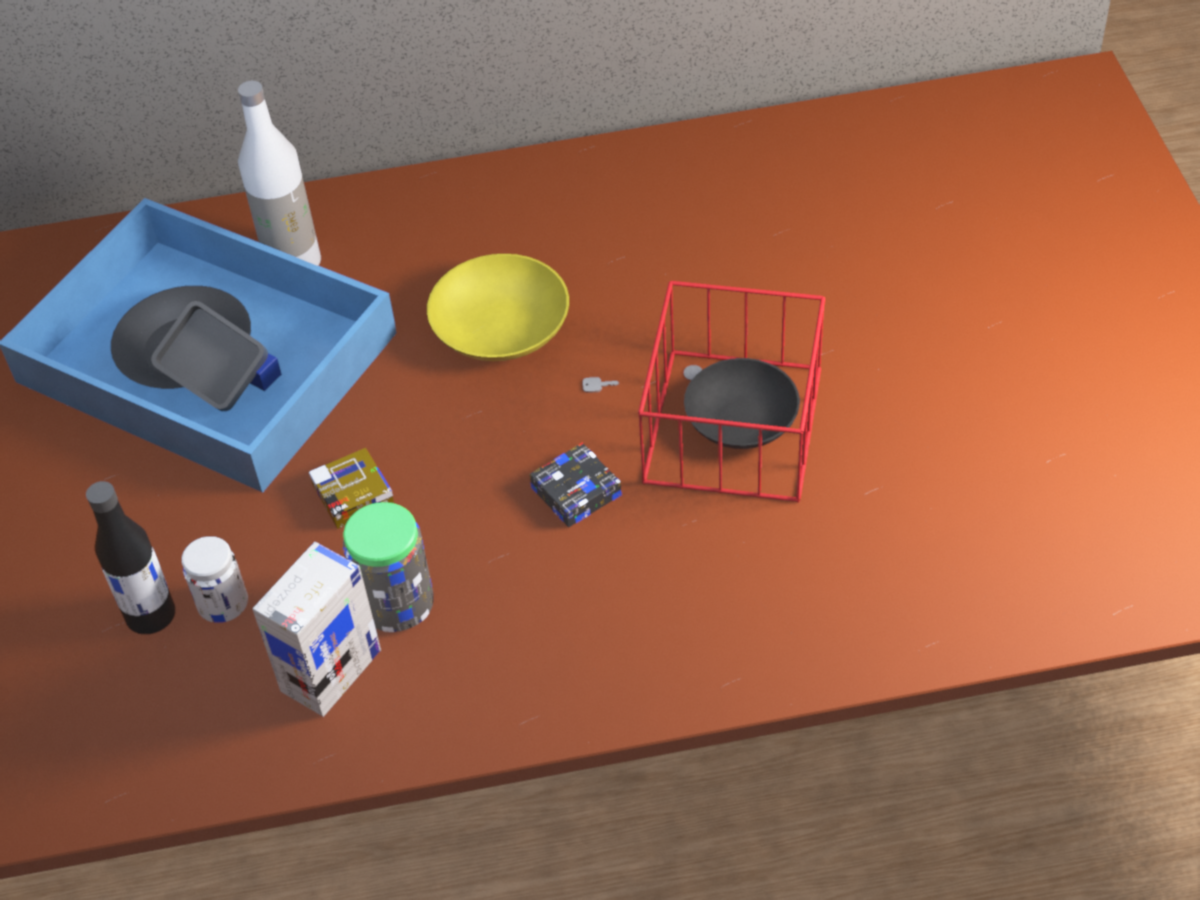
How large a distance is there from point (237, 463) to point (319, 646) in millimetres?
357

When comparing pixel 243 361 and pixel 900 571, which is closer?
pixel 900 571

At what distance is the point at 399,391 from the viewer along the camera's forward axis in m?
2.425

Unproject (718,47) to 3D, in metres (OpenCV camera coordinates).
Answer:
(0.170, -0.577, 2.713)

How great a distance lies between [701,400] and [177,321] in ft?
2.198

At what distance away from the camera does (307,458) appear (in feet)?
7.748

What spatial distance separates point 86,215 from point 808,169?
1040mm

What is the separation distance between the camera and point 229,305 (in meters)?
2.509

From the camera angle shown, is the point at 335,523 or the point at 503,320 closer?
the point at 335,523

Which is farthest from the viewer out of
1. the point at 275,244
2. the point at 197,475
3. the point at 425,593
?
the point at 275,244

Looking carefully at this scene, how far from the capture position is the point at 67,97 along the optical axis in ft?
8.444

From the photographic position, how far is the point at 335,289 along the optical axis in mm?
2472

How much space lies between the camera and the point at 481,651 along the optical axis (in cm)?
216.5

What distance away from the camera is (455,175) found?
2.679 metres

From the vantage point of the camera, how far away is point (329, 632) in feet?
6.728

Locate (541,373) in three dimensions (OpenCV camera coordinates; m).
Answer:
(-0.075, -0.098, 2.432)

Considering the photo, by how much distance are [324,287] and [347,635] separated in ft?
1.905

